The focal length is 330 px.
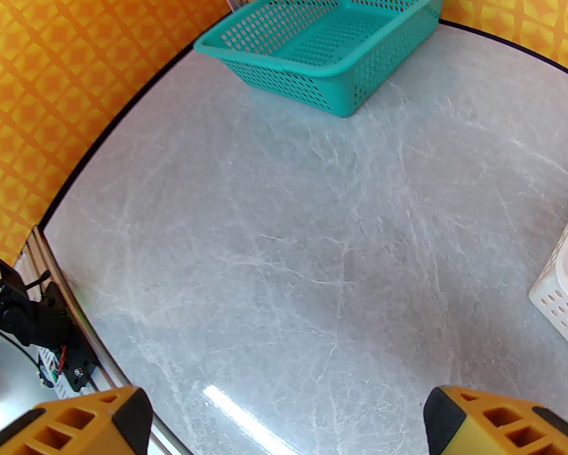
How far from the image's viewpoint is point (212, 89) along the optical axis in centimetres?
49.9

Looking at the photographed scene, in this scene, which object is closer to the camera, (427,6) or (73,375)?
(427,6)

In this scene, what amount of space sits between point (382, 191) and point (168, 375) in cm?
29.0

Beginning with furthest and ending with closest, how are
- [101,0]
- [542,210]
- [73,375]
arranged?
[101,0] → [73,375] → [542,210]

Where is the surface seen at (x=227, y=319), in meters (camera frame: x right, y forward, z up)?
(-0.055, 0.305, -0.090)

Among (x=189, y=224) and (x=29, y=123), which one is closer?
(x=189, y=224)

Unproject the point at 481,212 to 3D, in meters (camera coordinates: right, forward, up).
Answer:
(0.190, 0.268, 0.017)

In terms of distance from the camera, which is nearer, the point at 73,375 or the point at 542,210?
the point at 542,210

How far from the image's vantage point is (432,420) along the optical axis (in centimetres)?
8.0

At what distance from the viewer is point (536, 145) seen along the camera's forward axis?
27.3 cm

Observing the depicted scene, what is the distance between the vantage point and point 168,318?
32.6cm

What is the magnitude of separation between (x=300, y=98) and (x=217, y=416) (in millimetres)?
372

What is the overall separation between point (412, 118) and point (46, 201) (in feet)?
2.308

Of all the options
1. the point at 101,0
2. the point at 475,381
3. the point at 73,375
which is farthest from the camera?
the point at 101,0

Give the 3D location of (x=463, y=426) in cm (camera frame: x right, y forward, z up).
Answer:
(4.8, 6.2, -5.2)

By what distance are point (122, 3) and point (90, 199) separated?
0.429m

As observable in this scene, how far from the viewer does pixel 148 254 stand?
37.6cm

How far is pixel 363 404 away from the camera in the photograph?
230mm

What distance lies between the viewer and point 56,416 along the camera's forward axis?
0.056 metres

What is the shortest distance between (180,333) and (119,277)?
133 millimetres

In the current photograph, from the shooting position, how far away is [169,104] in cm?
52.4

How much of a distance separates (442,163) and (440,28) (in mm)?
302

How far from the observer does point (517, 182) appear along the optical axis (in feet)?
0.871
